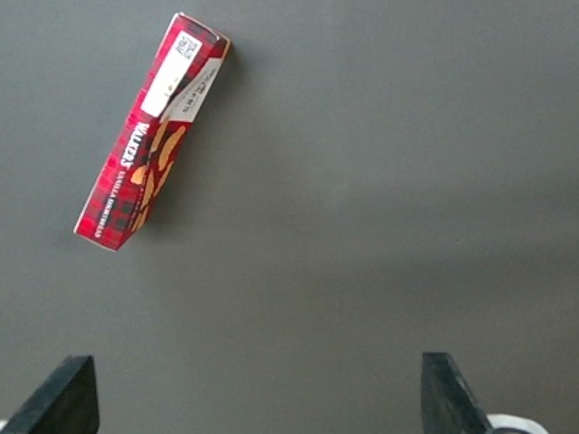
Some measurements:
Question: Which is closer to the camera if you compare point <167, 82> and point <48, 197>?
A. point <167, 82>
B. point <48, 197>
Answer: A.

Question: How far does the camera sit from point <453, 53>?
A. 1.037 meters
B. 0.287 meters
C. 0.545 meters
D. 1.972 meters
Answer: C.

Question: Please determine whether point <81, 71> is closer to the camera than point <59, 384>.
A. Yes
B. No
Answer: B.

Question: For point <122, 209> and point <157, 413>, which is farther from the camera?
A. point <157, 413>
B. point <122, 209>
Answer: A.

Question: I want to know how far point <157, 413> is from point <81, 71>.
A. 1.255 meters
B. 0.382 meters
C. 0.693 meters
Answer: B.

